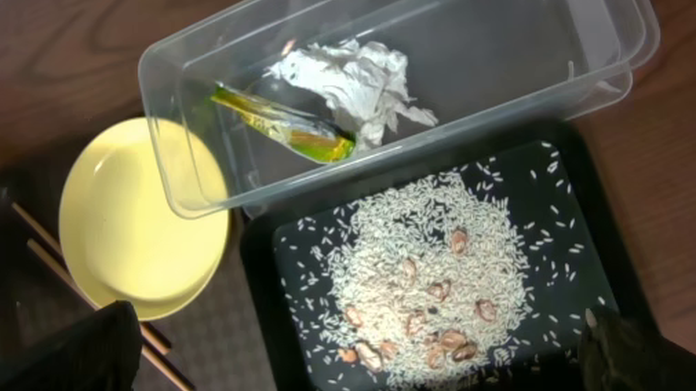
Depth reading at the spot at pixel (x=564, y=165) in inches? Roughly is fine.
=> 13 inches
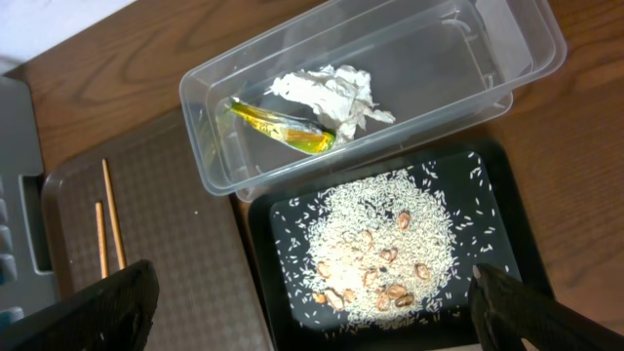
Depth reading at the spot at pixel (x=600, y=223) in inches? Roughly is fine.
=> 12 inches
